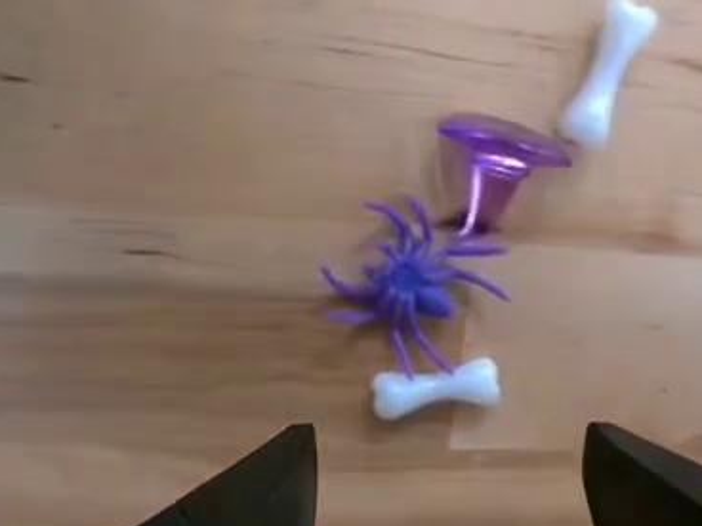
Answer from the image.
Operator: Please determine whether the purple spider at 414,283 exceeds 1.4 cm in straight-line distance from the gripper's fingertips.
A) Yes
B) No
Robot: A) Yes
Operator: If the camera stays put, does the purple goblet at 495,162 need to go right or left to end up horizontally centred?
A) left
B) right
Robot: A) left
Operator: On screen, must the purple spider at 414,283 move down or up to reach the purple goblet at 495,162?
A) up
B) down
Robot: A) up
